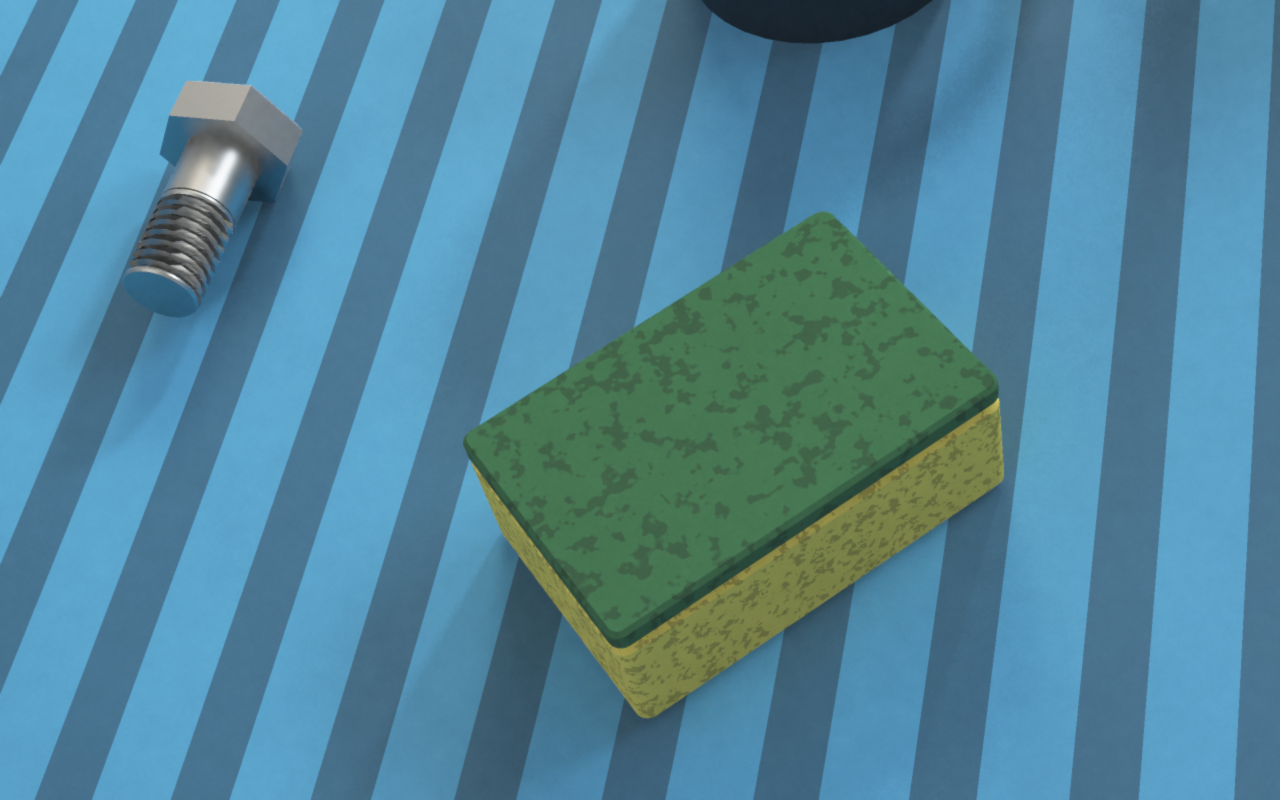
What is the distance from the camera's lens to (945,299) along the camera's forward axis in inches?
19.04

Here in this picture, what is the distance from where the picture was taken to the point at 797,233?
0.454 m

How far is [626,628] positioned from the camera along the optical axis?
40.6 centimetres

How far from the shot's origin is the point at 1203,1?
0.522 m

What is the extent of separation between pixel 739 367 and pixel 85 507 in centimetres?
16.4

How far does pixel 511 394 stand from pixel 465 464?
21 millimetres

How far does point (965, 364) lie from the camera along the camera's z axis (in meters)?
0.427

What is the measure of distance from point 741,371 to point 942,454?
1.76 inches

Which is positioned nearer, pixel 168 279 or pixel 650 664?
pixel 650 664

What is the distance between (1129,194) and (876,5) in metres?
0.084

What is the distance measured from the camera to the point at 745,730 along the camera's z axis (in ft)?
1.412

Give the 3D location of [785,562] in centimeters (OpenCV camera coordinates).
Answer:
(2.9, 3.3, 42.1)

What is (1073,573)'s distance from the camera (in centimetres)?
43.8

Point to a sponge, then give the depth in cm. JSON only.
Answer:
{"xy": [739, 459], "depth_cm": 42.3}

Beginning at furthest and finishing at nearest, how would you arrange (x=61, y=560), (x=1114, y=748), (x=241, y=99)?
(x=241, y=99)
(x=61, y=560)
(x=1114, y=748)

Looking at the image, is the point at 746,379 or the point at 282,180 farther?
the point at 282,180

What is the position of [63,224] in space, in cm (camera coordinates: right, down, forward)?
(-15.0, -4.6, 54.7)

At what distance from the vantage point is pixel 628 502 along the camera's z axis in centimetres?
42.2
